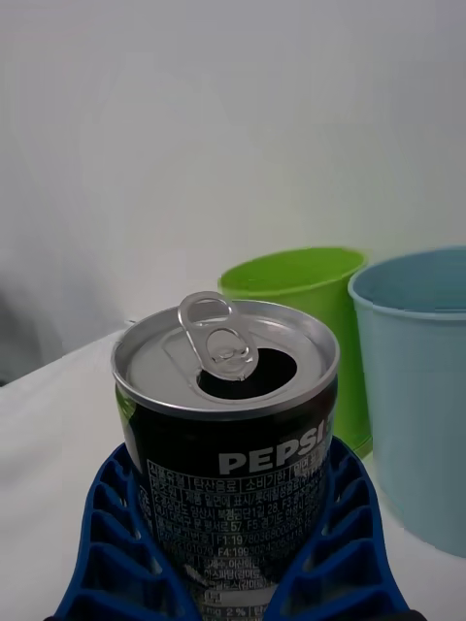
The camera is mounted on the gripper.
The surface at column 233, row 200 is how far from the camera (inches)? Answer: 22.5 in.
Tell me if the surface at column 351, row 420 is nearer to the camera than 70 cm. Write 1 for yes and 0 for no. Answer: 1
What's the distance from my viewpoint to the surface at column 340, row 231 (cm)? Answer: 47.6 cm.
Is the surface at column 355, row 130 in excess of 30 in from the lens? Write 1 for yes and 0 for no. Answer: 0
